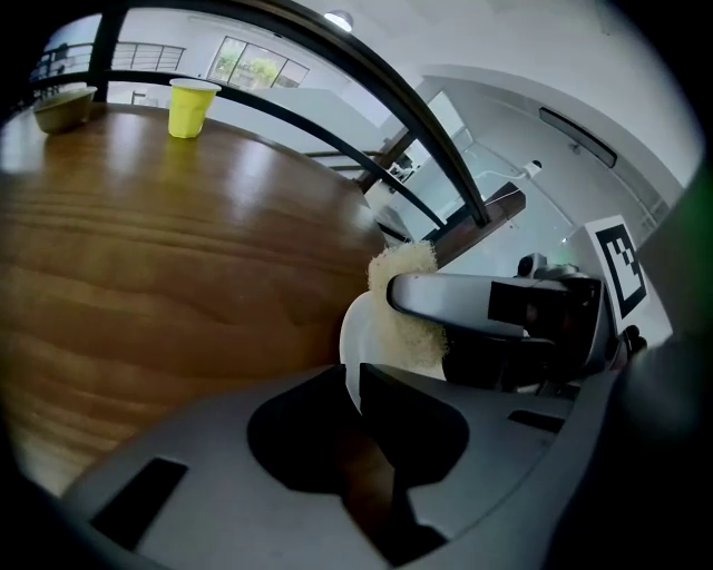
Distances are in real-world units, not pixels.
What is the direct line distance between the spot at pixel (347, 276) and the spot at pixel (234, 224)? No need to be exact. Reply in plain English.

Roughly 127 mm.

Which is the more distant of the spot at pixel (263, 330) and the spot at pixel (386, 137)? Reply in plain English.

That's the spot at pixel (386, 137).

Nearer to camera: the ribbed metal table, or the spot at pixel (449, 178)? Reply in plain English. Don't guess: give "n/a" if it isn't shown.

n/a

Give a pixel on a plate, and its distance along the optical axis in millimetres. Don't guess: give "n/a" if it isn't shown.

(358, 330), 140 mm

